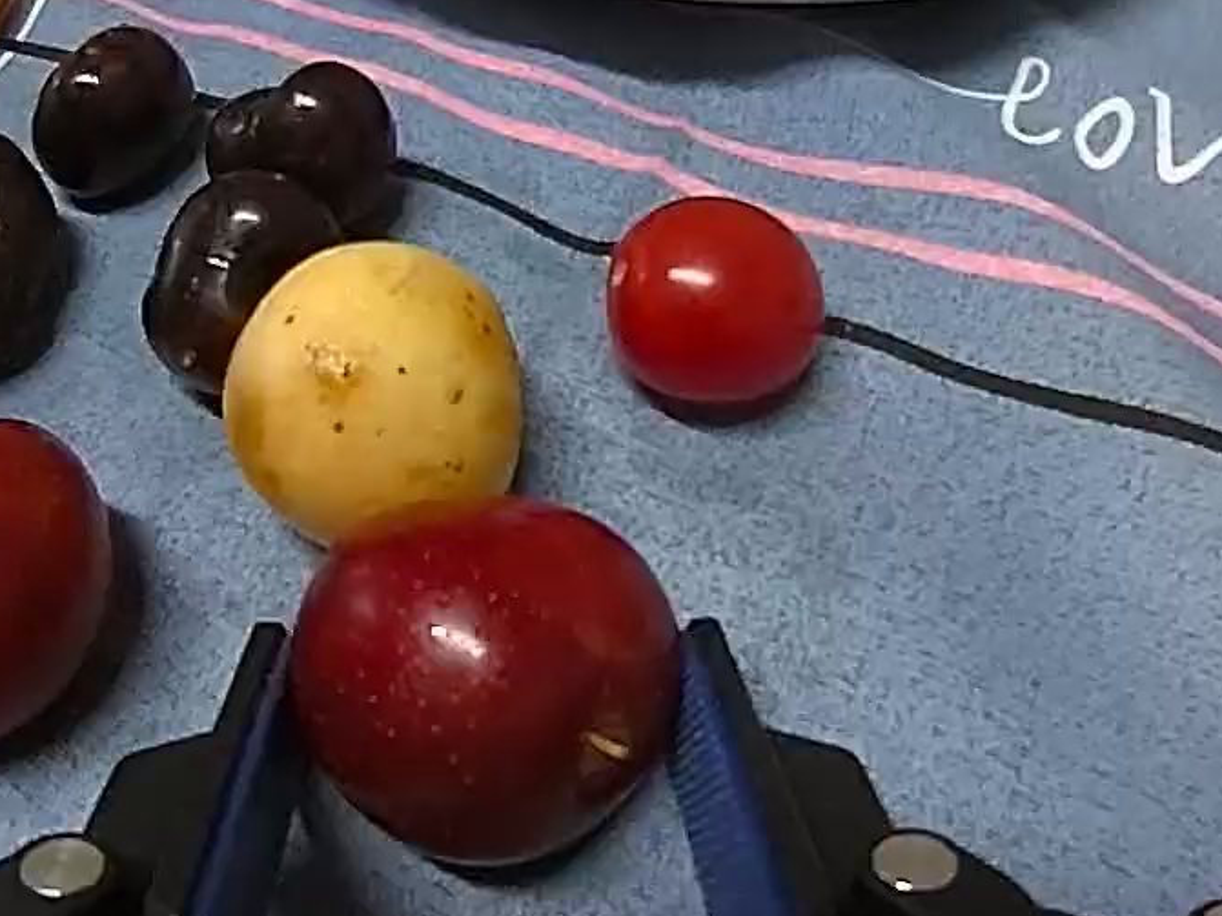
Looking from the bottom of the picture upward, is the dark red plum seen later than the cherry tomato at (716, 297)? no
In top-left-origin pixel coordinates, is the y of the dark red plum minus the y of the cherry tomato at (716, 297) negative or positive? positive
Viewing this photo upside down, on which side of the pale yellow fruit at (374, 388) does the cherry tomato at (716, 297) appear: right or left? left
Reading this photo left to right like a line of text, which comes first, the cherry tomato at (716, 297) or the dark red plum? the dark red plum
